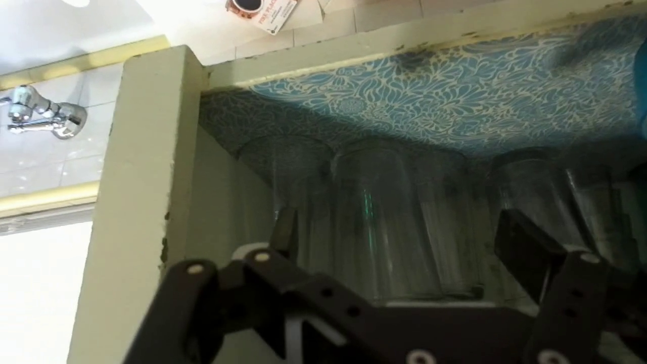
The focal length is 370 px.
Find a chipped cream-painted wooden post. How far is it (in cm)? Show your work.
Position in the image: (144, 187)
Edge pixels: (98, 199), (188, 216)
Span in pixels = √((188 − 98)² + (216 − 199)²) = 92 px
Actual span ≈ 4.9 cm
Depth = focal length × actual span ÷ span in pixels = 370 × 4.9 ÷ 92 = 19.7 cm
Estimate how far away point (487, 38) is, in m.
0.217
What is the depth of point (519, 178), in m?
0.377
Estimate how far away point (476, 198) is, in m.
0.417
